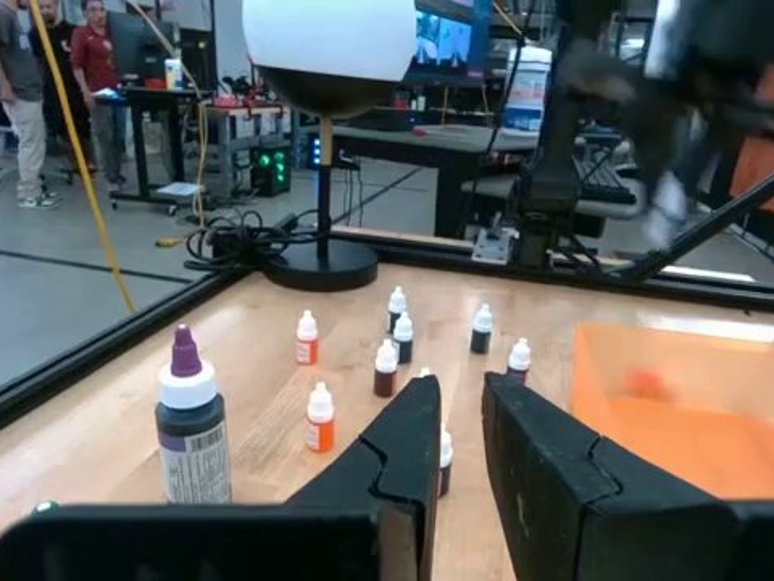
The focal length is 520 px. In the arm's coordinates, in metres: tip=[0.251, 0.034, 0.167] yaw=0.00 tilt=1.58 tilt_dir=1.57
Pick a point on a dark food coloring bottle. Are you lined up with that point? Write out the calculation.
Dark food coloring bottle: pixel (387, 362)
Spot straight below the gripper: below the image
Error right in the image ≈ -0.016 m
Error up in the image ≈ 0.286 m
Image right, in the arm's axes = (cos(yaw), sin(yaw)) = (cos(0.00), sin(0.00)) = (1.000, 0.000)
Image up, in the arm's axes = (-sin(yaw), cos(yaw)) = (0.000, 1.000)
Move = error right · image right + error up · image up = -0.016 · (1.000, 0.000) + 0.286 · (0.000, 1.000) = (-0.016, 0.286) m
New position = tip + move = (0.251, 0.034) + (-0.016, 0.286) = (0.235, 0.320) m
Length of the move = √((-0.016)² + 0.286²) = 0.286 m
Lined up (within 0.02 m)? 0.286 ≥ 0.02, so no
